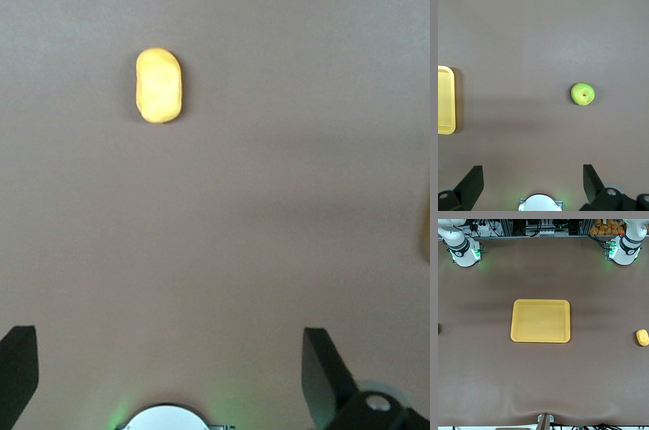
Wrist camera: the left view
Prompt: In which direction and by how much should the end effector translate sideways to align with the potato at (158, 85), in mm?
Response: left by 40 mm

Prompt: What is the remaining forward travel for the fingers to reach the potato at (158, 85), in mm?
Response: 403 mm

